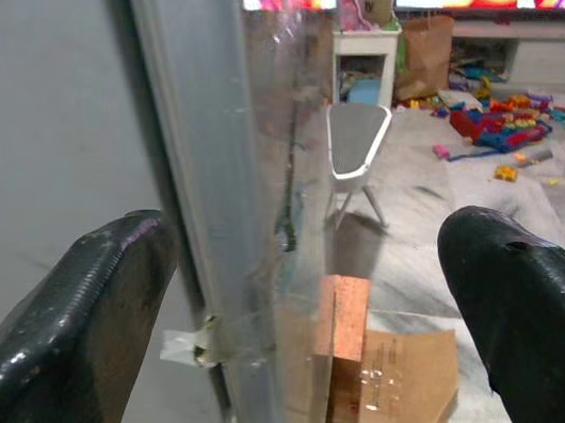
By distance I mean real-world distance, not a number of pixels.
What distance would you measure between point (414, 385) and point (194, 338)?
765mm

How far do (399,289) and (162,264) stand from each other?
43.00 inches

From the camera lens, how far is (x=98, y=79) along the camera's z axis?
0.595 feet

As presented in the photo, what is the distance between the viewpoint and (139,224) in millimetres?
85

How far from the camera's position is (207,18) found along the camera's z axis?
0.559ft

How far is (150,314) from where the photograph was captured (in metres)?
0.088

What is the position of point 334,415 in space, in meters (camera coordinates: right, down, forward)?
(0.105, 0.413, 0.880)

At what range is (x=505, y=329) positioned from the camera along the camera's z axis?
7.7 cm

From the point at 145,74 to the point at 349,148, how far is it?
76.8 cm

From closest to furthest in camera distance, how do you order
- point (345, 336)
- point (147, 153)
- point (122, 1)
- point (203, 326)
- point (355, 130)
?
point (122, 1) < point (147, 153) < point (203, 326) < point (345, 336) < point (355, 130)

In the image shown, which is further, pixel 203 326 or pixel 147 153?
pixel 203 326

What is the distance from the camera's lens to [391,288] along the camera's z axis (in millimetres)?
1126

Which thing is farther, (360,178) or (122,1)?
(360,178)

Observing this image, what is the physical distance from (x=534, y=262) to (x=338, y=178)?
30.08 inches

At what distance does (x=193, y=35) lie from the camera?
0.567 feet

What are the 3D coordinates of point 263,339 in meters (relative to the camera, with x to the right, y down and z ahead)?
(-0.011, 0.079, 0.268)

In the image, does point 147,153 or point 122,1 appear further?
point 147,153

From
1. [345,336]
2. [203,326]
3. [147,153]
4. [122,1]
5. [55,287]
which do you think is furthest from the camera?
[345,336]

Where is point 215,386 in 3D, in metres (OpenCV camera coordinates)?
(-0.046, 0.122, 0.302)

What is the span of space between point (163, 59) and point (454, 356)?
3.006 ft

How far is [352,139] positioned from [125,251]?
2.968 feet

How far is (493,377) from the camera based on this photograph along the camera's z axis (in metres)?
0.083

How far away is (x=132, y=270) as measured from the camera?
0.253 feet
